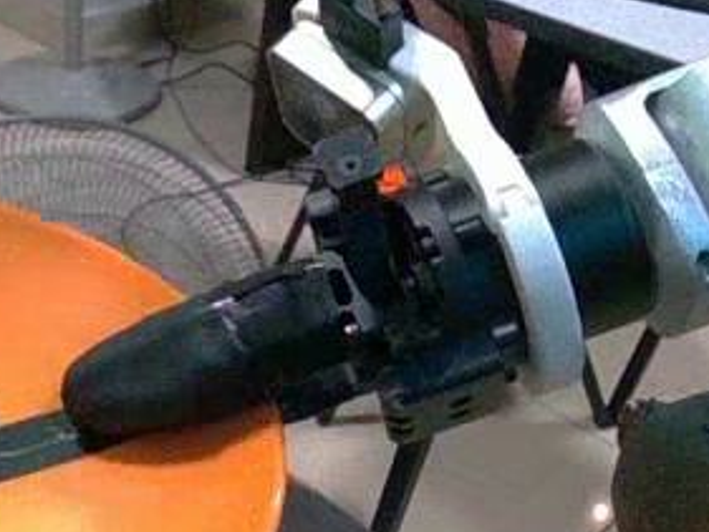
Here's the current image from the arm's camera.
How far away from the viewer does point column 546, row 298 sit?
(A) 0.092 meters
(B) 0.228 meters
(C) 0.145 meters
(B)
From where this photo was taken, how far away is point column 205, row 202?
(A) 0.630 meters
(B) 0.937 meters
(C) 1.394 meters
(B)
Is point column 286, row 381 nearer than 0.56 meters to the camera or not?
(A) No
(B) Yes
(B)
